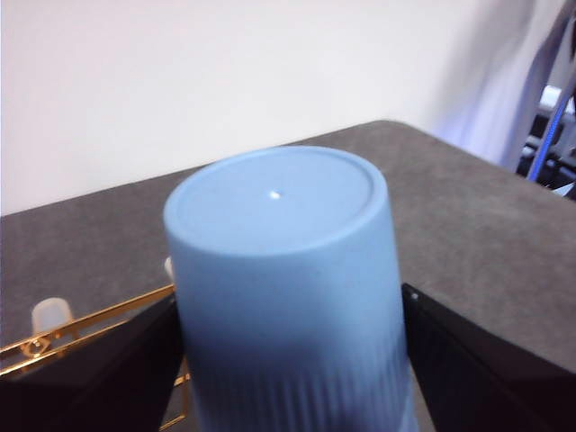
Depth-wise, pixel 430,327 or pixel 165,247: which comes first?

Pixel 430,327.

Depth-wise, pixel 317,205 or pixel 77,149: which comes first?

Pixel 317,205.

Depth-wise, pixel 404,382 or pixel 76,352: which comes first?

Pixel 76,352.

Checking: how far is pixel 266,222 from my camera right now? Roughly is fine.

9 centimeters.

